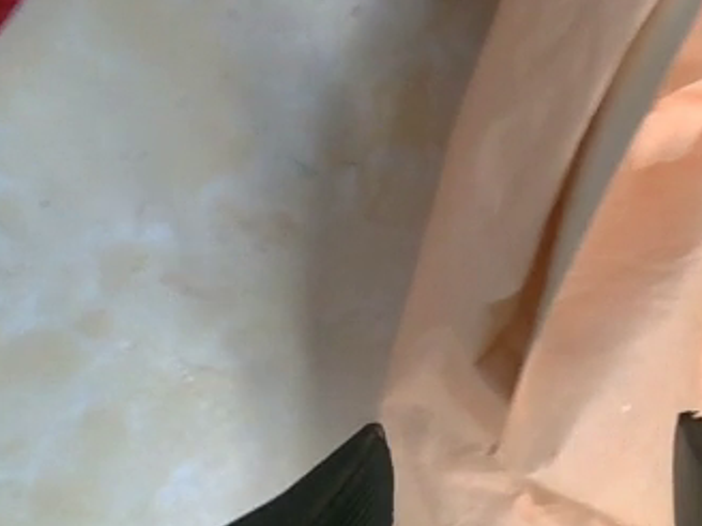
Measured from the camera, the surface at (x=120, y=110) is 22 cm away.
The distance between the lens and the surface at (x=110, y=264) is 22 cm.
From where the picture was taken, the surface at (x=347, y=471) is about 12 cm away.
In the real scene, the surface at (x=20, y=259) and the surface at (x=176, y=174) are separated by 4 cm, point to point.
